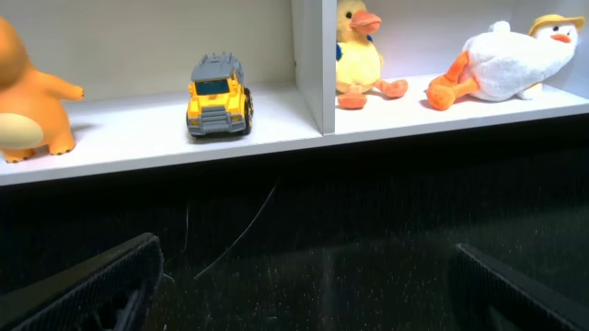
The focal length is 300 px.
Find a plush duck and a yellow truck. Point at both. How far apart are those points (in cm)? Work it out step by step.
Plush duck: pixel (508, 60), depth ≈ 31.0 cm
Yellow truck: pixel (219, 113), depth ≈ 29.1 cm
Offset across the image ≈ 30.4 cm
Depth offset = 31.0 − 29.1 = 1.9 cm
Total distance = √(offset across the image² + depth offset²) = √(30.4² + 1.9²) = 30.5 cm
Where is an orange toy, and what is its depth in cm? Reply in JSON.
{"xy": [33, 116], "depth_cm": 27.3}
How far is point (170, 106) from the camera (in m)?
0.40
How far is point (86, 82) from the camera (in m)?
0.42
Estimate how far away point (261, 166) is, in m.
0.43
